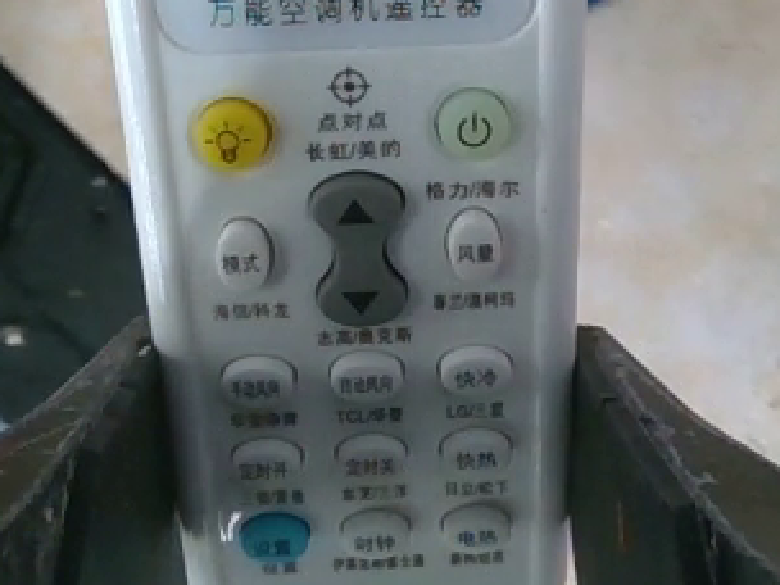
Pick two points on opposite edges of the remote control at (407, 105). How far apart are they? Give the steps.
Actual size ≈ 4.7 cm
Opposite edges: (121, 105), (578, 105)
Size in pixels = 578 − 121 = 457 px
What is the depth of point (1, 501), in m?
0.09
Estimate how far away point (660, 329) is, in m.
0.29
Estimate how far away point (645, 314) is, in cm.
29.0
